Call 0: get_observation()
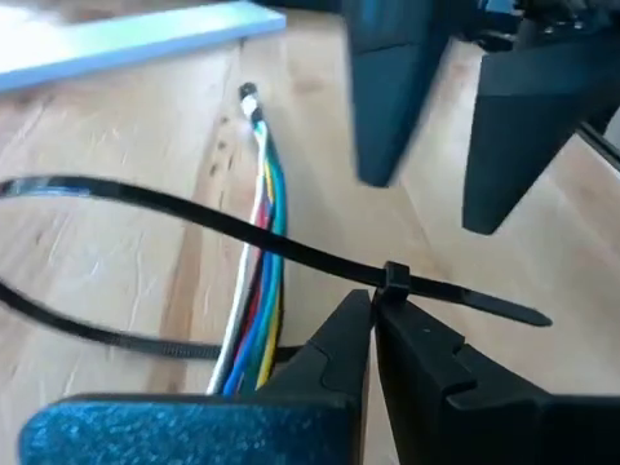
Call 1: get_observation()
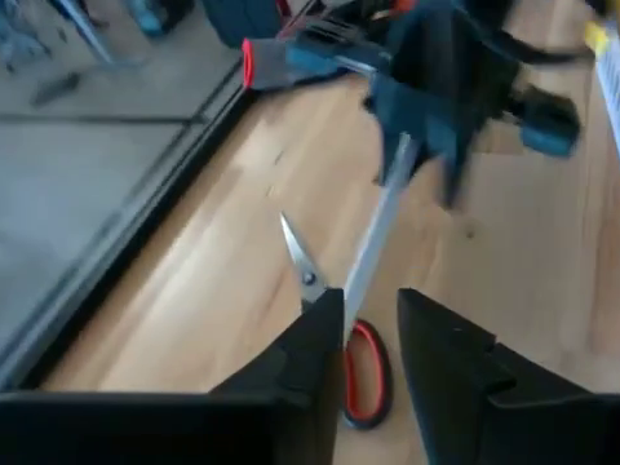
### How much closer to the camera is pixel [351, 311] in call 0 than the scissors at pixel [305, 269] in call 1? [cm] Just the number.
25.0

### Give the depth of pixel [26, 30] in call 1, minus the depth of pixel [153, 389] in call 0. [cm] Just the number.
387.3

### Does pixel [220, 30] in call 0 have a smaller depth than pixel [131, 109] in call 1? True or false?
True.

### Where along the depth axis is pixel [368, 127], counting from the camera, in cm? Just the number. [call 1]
43.2

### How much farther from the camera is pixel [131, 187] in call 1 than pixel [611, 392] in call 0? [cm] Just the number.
221.5

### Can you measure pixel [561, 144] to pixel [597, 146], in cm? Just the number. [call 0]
16.7

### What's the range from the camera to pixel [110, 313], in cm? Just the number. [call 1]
38.5

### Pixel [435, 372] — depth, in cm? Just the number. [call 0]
6.2

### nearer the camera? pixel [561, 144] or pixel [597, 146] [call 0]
pixel [561, 144]

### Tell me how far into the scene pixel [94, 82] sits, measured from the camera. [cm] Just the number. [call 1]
352.8

